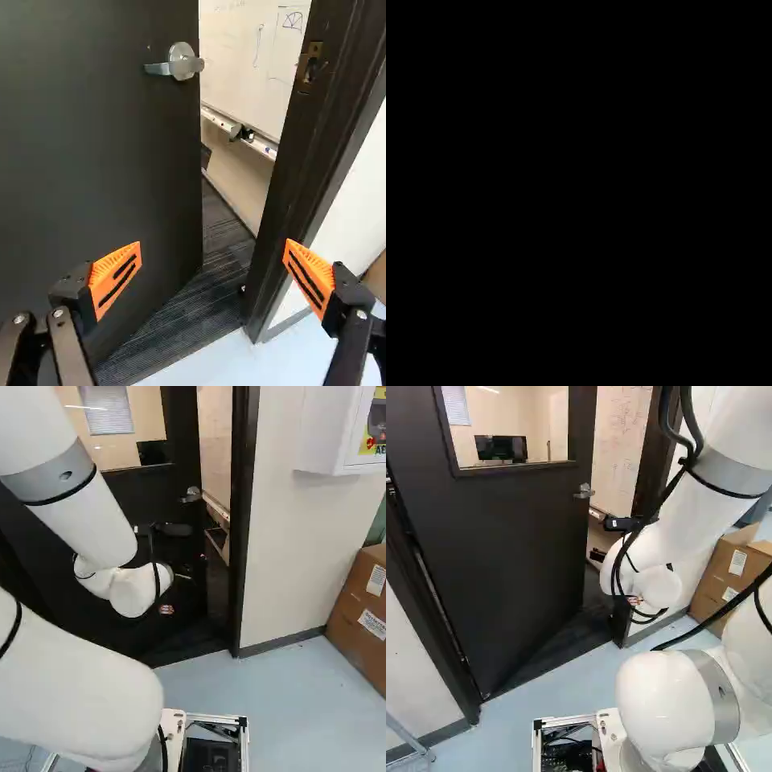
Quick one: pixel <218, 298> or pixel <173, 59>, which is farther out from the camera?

Looks like pixel <218, 298>.

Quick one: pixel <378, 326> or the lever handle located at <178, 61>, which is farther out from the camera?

Looks like the lever handle located at <178, 61>.

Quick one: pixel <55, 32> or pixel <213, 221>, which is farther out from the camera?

Looks like pixel <213, 221>.

